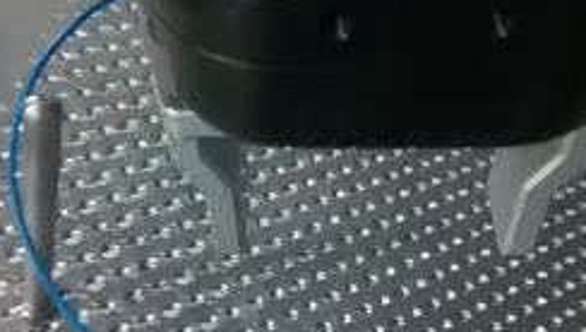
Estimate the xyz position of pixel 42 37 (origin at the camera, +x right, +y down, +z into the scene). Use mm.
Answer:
(-148, -76, 444)

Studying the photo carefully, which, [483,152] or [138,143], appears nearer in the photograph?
[138,143]

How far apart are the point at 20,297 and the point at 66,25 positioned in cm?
17.9

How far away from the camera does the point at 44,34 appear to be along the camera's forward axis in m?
0.446

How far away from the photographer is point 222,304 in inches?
15.05

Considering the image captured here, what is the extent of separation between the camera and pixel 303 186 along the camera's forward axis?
1.451ft

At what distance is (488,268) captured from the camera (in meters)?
0.449

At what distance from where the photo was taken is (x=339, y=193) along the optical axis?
44.9 cm

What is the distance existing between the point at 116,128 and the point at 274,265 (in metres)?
0.121

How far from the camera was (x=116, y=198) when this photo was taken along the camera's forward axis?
400 millimetres

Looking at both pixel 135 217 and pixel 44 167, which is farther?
pixel 135 217

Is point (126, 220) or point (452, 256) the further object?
point (452, 256)

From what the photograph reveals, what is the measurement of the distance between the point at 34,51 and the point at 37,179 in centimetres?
20.1

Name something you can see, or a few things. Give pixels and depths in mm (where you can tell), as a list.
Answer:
- upright post [44,198]: 270 mm
- blue cable [18,159]

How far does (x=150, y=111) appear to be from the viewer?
0.439m

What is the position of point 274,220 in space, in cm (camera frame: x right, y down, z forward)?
(-1.0, 3.1, 42.2)

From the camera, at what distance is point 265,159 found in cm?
44.4

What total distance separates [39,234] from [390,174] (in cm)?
24.3
